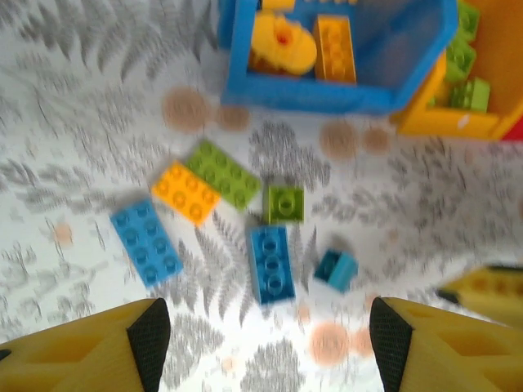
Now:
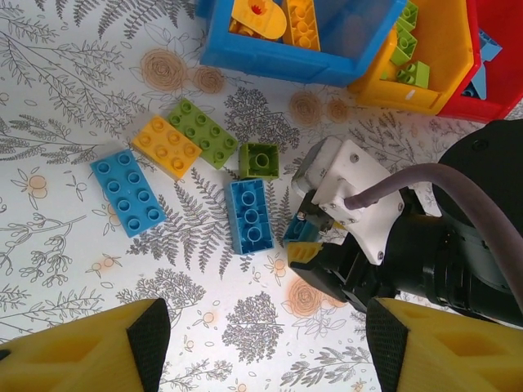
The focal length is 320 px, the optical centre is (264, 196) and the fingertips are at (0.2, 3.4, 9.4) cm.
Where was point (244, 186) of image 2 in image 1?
[266, 232]
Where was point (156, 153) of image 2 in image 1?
[174, 201]
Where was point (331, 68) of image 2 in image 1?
[366, 101]
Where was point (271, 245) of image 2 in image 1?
[293, 294]
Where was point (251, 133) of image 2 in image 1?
[276, 171]
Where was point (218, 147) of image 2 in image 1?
[239, 190]
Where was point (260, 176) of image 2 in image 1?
[283, 220]
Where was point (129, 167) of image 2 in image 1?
[147, 217]
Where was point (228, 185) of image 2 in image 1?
[248, 231]
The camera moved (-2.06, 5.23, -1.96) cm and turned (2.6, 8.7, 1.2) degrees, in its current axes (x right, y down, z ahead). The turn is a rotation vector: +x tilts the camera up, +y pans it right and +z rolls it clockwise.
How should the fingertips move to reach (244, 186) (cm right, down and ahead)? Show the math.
In image 1: (266, 232)
Lens distortion: small
Corrected for the turn = (266, 232) rotated by (-2.6, -8.7, -1.2) degrees = (218, 248)
Disparity in y = 248 − 186 = 62 px
Pixels from centre = 248 − 196 = 52 px
Depth = (focal length × move down − pixels from centre × move ahead) ÷ disparity = (320 × 5.23 − 52 × (-1.96)) ÷ 62 = (1673.6 − (-101.92)) ÷ 62 = 1775.52 ÷ 62 = 28.6 cm
Right of the camera = (x − centre x) × depth ÷ focal length = (244 − 264) × 28.6 ÷ 320 = -1.8 cm
Down from the camera = (y − centre y) × depth ÷ focal length = (186 − 196) × 28.6 ÷ 320 = -0.9 cm
Offset = (right, down, depth) − fingertips = (-1.8, -0.9, 28.6) − (0.2, 3.4, 9.4) = (-2.0, -4.3, 19.2) cm
Would closing now pinch that exact spot? no
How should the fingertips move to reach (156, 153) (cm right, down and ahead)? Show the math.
In image 1: (174, 201)
Lens distortion: small
Corrected for the turn = (174, 201) rotated by (-2.6, -8.7, -1.2) degrees = (119, 219)
Disparity in y = 219 − 153 = 66 px
Pixels from centre = 219 − 196 = 23 px
Depth = (focal length × move down − pixels from centre × move ahead) ÷ disparity = (320 × 5.23 − 23 × (-1.96)) ÷ 66 = (1673.6 − (-45.08)) ÷ 66 = 1718.68 ÷ 66 = 26.0 cm
Right of the camera = (x − centre x) × depth ÷ focal length = (156 − 264) × 26.0 ÷ 320 = -8.8 cm
Down from the camera = (y − centre y) × depth ÷ focal length = (153 − 196) × 26.0 ÷ 320 = -3.5 cm
Offset = (right, down, depth) − fingertips = (-8.8, -3.5, 26.0) − (0.2, 3.4, 9.4) = (-9.0, -6.9, 16.6) cm
Would closing now pinch that exact spot? no
